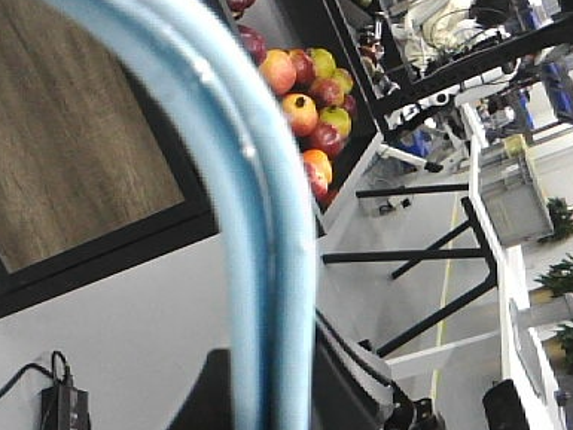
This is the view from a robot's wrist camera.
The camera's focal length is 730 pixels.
Pixel x=5, y=75 is how far from the camera?
Answer:
The depth is 1.23 meters.
Give me the depth of pixel x=301, y=387.
Answer:
0.10 meters, roughly.
Estimate the distance between the camera and pixel x=365, y=131.
Answer:
The camera is 1.65 meters from pixel x=365, y=131.
Find the real distance, not the image one, between pixel x=365, y=131 and pixel x=243, y=122.
Answer:
~1.59 meters
